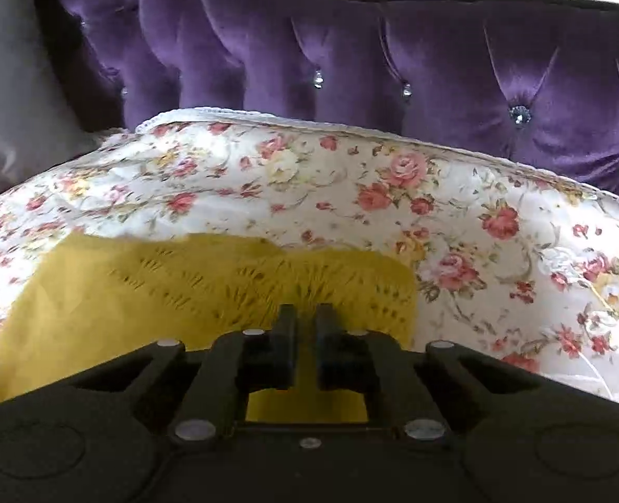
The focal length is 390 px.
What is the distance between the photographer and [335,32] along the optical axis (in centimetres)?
31.6

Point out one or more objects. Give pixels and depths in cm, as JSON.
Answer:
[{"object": "yellow cloth", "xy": [125, 296], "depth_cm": 16.0}]

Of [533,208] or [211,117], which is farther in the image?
[211,117]

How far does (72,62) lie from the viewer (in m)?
0.42

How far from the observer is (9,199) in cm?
33.9

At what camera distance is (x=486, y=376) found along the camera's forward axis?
74mm

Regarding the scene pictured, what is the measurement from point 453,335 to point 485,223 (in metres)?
0.09

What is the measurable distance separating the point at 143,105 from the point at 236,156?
24.7cm

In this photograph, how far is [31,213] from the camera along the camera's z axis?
0.32m

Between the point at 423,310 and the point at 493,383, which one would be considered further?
the point at 423,310

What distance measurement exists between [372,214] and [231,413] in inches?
7.81

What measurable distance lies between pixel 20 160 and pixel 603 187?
0.57 m

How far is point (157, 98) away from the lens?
460 mm

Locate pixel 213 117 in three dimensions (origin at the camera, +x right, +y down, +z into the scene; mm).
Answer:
(-98, -136, 374)

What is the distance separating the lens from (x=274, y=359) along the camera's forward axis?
3.65 inches

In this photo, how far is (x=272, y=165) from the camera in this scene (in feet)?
1.01

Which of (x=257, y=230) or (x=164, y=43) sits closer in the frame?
(x=257, y=230)

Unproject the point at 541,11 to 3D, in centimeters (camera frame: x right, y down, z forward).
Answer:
(16.7, -16.9, 20.1)
